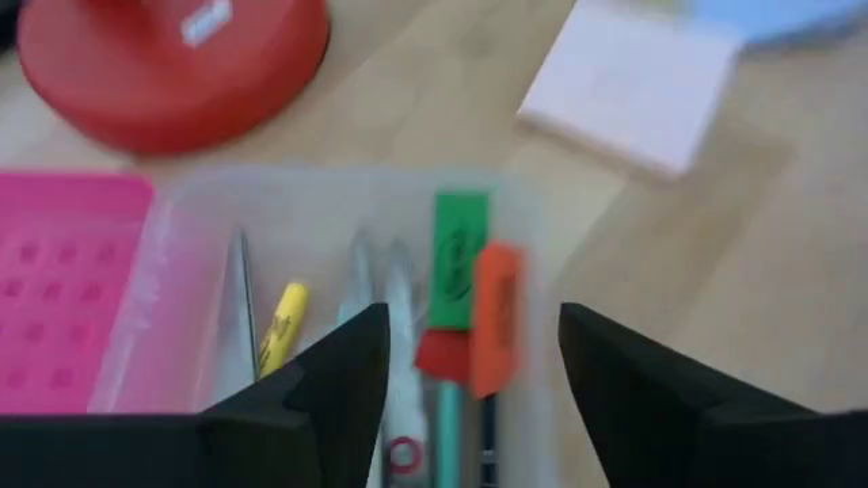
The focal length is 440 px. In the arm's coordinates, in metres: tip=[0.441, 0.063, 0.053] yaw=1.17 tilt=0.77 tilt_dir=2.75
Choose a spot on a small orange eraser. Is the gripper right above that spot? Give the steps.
Small orange eraser: at (498, 269)
Spot straight below the gripper: (471, 349)
Offset right in the image: about 0.010 m
Offset up in the image: about 0.025 m
Image right, in the arm's axes = (cos(yaw), sin(yaw)) = (cos(1.17), sin(1.17)) = (0.390, 0.921)
Image up, in the arm's axes = (-sin(yaw), cos(yaw)) = (-0.921, 0.390)
Move = offset right * image right + offset up * image up = 0.010 * (0.390, 0.921) + 0.025 * (-0.921, 0.390) = (-0.019, 0.019) m
New position = tip + move = (0.441, 0.063) + (-0.019, 0.019) = (0.422, 0.082) m
Distance to move = sqrt((-0.019)^2 + 0.019^2) = 0.027 m
Lined up (within 0.02 m)? 0.027 >= 0.02, so no
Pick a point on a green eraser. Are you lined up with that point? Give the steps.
Green eraser: at (463, 205)
Spot straight below the gripper: (471, 349)
Offset right in the image: about -0.001 m
Offset up in the image: about 0.049 m
Image right, in the arm's axes = (cos(yaw), sin(yaw)) = (cos(1.17), sin(1.17)) = (0.390, 0.921)
Image up, in the arm's axes = (-sin(yaw), cos(yaw)) = (-0.921, 0.390)
Move = offset right * image right + offset up * image up = -0.001 * (0.390, 0.921) + 0.049 * (-0.921, 0.390) = (-0.046, 0.018) m
New position = tip + move = (0.441, 0.063) + (-0.046, 0.018) = (0.395, 0.081) m
Distance to move = sqrt((-0.046)^2 + 0.018^2) = 0.049 m
Lined up (within 0.02 m)? 0.049 >= 0.02, so no
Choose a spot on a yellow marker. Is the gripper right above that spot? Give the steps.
Yellow marker: at (278, 338)
Spot straight below the gripper: (471, 349)
Offset right in the image: about -0.067 m
Offset up in the image: about 0.007 m
Image right, in the arm's axes = (cos(yaw), sin(yaw)) = (cos(1.17), sin(1.17)) = (0.390, 0.921)
Image up, in the arm's axes = (-sin(yaw), cos(yaw)) = (-0.921, 0.390)
Move = offset right * image right + offset up * image up = -0.067 * (0.390, 0.921) + 0.007 * (-0.921, 0.390) = (-0.033, -0.059) m
New position = tip + move = (0.441, 0.063) + (-0.033, -0.059) = (0.408, 0.004) m
Distance to move = sqrt((-0.033)^2 + (-0.059)^2) = 0.068 m
Lined up (within 0.02 m)? 0.068 >= 0.02, so no
